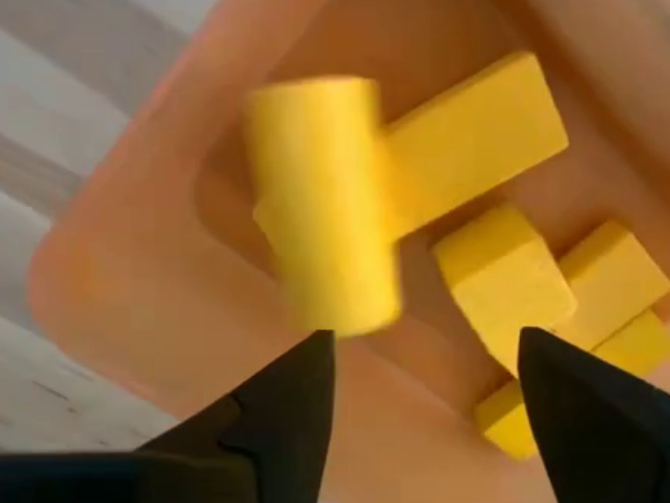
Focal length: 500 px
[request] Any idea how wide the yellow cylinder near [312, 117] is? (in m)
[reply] 0.030
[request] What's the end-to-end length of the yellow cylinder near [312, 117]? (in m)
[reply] 0.068
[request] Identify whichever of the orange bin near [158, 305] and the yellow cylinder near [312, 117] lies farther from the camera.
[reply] orange bin
